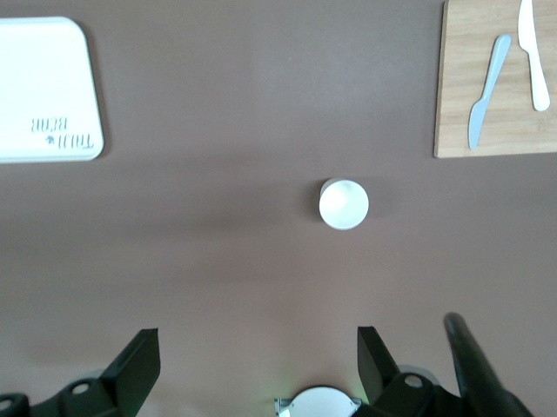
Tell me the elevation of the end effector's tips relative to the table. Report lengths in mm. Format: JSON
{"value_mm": 441}
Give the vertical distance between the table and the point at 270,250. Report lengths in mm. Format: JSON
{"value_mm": 0}
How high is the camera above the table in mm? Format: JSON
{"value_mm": 581}
